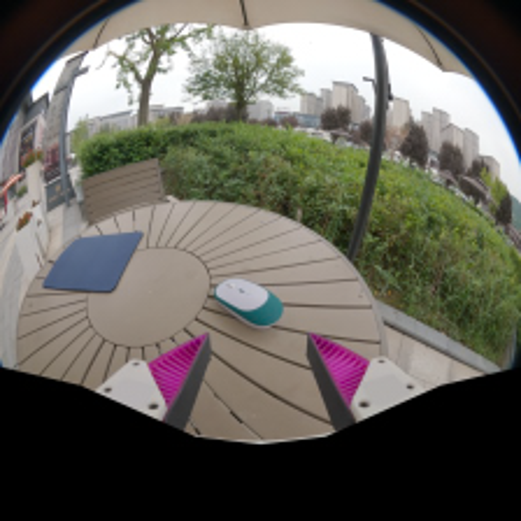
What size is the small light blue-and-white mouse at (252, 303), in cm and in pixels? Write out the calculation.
Physical span ~ 10.3 cm
Endpoints: (216, 286), (281, 318)
Span in the image = sqrt((281 - 216)**2 + (318 - 286)**2) = 72 px
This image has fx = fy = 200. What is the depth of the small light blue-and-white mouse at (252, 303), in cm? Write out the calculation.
Depth = focal length * physical span / span in the image = 200 * 10.3 / 72 = 28.6 cm
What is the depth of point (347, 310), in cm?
29.4
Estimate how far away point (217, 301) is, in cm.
28.2
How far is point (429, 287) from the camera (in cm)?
114.7
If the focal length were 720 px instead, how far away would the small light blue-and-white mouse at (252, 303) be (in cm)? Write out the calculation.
Depth = focal length * physical span / span in the image = 720 * 10.3 / 72 = 103.0 cm
